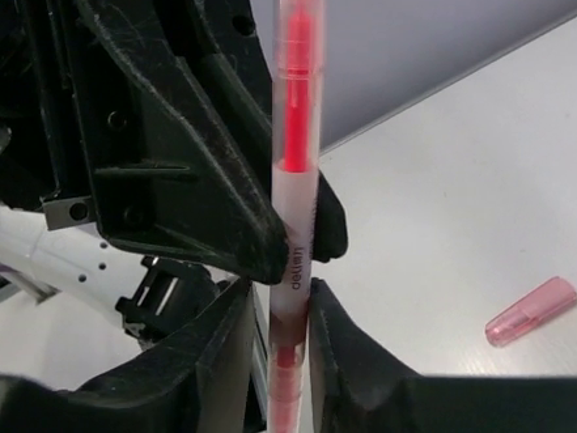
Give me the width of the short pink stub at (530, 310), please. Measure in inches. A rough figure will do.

1 inch.

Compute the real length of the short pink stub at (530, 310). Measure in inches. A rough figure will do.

3 inches.

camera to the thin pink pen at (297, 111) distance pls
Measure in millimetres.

106 millimetres.

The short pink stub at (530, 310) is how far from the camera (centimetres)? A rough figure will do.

45 centimetres.

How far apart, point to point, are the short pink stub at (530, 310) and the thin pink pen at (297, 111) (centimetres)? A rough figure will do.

41 centimetres.

